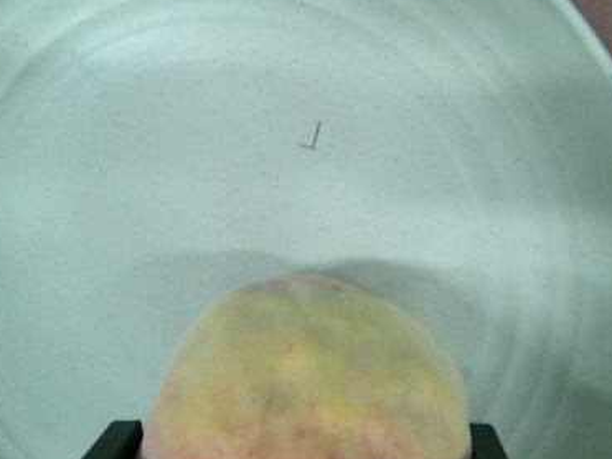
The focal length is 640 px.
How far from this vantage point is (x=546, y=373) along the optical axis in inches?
6.39

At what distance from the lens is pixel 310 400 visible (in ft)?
0.38

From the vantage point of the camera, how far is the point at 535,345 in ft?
0.53

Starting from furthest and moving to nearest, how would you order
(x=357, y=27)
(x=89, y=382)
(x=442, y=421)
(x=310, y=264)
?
(x=89, y=382)
(x=310, y=264)
(x=357, y=27)
(x=442, y=421)

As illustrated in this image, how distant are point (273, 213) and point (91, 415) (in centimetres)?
8.6

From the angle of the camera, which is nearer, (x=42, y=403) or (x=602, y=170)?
(x=602, y=170)

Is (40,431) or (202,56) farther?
(40,431)

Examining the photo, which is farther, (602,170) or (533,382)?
(533,382)

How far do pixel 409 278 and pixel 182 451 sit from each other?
76mm

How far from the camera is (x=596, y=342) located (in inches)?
6.06

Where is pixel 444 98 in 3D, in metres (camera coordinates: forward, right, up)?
(0.151, 0.033, 0.032)

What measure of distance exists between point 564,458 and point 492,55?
4.10 inches

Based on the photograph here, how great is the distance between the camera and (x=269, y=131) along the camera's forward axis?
0.539 ft

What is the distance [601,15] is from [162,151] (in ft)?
0.38

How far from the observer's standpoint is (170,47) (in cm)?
16.2

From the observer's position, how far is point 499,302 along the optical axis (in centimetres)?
16.3

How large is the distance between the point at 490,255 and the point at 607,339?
35 mm

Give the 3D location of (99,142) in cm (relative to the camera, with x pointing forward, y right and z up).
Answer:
(17.3, -5.5, 2.3)

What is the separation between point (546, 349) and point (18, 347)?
0.492 ft

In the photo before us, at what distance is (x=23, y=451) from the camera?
0.667 feet

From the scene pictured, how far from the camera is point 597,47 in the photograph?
5.07 inches

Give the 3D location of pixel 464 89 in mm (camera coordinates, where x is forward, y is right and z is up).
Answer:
(148, 38, 33)

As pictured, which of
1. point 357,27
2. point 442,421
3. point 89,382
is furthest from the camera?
point 89,382
